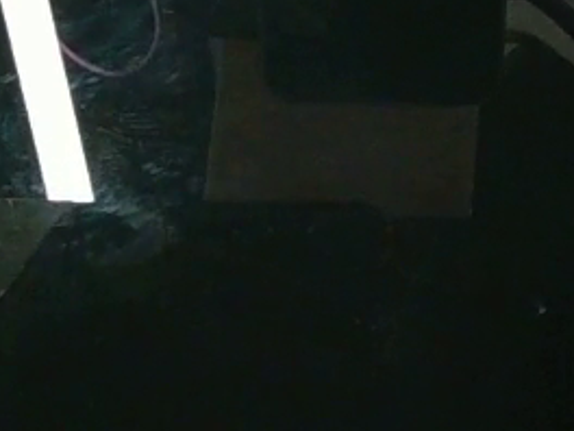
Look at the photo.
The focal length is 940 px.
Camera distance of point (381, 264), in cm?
Roughly 9.0 cm
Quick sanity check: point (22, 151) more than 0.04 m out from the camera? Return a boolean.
True
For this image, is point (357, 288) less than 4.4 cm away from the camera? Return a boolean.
False
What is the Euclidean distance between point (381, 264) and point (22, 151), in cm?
Roughly 3.5 cm
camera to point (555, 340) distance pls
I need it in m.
Roughly 0.091 m
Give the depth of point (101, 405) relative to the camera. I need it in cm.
Roughly 9.1 cm
